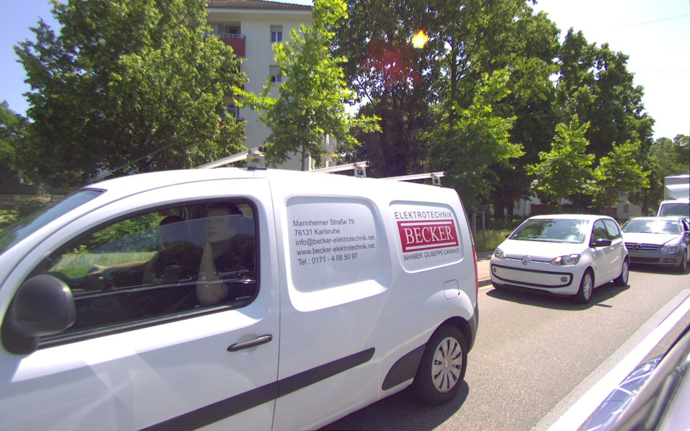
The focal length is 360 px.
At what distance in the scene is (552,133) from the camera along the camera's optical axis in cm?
2340

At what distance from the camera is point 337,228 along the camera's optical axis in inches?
88.5

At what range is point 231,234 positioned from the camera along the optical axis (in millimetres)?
2017

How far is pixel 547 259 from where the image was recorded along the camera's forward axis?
609 cm

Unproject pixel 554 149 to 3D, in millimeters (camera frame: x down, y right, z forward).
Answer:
(-3293, 11736, 19577)

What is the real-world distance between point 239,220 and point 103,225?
677 mm

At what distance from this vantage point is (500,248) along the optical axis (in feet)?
22.3

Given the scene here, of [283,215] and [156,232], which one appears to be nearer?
[156,232]

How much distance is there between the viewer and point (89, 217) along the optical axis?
1.46m

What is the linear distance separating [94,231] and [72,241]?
0.44 ft

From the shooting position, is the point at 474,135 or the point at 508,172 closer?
the point at 474,135

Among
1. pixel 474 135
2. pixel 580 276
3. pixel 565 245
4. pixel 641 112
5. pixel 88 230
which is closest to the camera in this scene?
pixel 88 230

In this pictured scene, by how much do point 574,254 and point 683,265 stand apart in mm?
6021

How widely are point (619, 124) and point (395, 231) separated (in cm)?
3688

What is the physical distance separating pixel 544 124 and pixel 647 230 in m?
14.1

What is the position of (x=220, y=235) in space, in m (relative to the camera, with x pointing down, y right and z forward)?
(0.13, -0.68, 2.03)

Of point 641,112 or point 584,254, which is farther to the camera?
point 641,112

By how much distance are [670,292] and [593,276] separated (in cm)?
212

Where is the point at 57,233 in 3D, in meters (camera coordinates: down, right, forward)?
(0.08, -1.11, 1.40)

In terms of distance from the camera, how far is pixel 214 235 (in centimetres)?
206

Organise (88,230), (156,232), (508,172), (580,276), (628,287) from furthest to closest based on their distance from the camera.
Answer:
(508,172)
(628,287)
(580,276)
(156,232)
(88,230)

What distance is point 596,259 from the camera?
6114 mm

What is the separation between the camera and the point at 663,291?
6.86m
